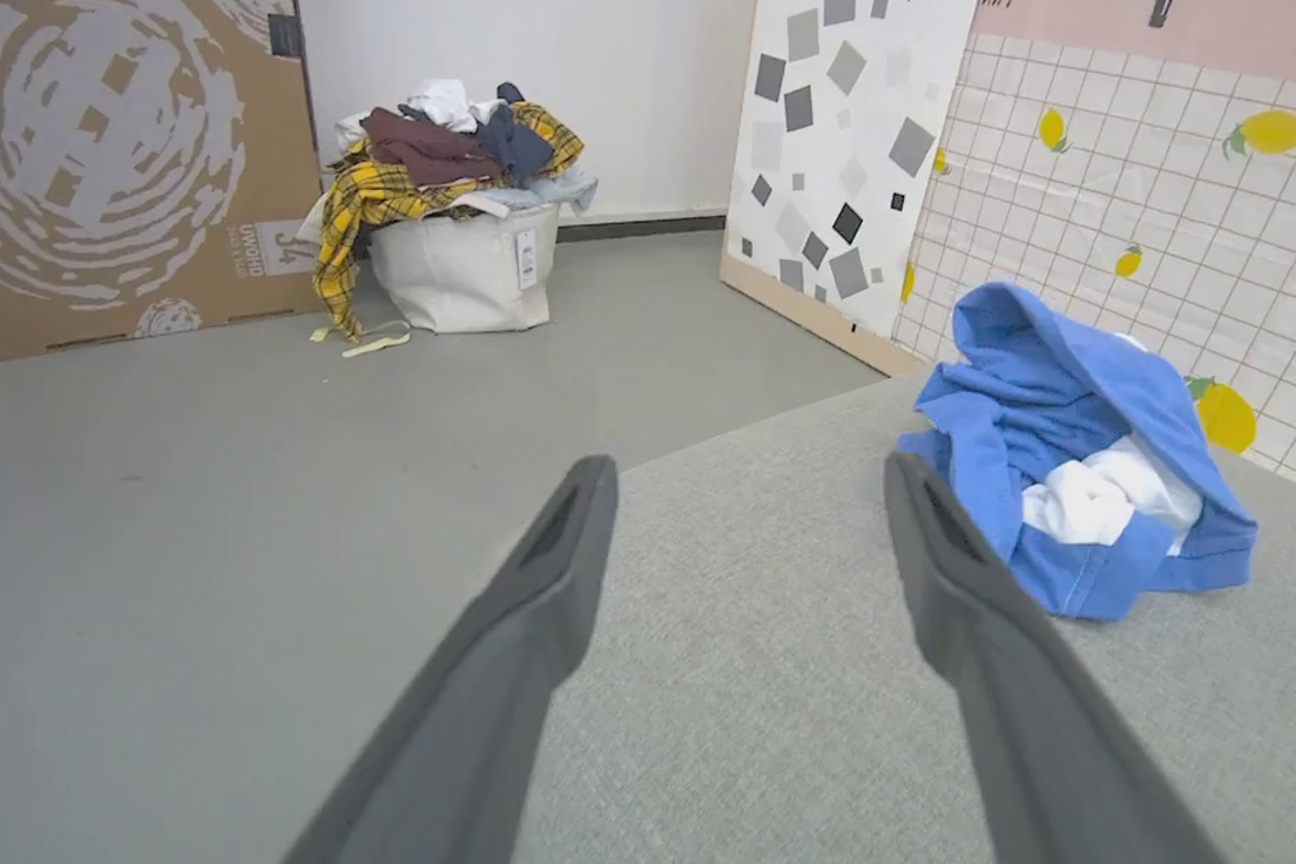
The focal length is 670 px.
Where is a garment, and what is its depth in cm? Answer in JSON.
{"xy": [442, 154], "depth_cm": 114.9}
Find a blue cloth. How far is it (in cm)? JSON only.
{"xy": [1060, 388], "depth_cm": 36.7}
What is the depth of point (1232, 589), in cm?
34.0
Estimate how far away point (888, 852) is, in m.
0.227
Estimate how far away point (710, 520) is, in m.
0.372
